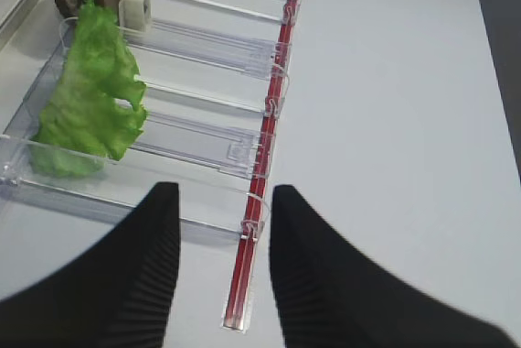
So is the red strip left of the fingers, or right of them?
Right
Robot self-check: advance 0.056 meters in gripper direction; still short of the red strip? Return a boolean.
True
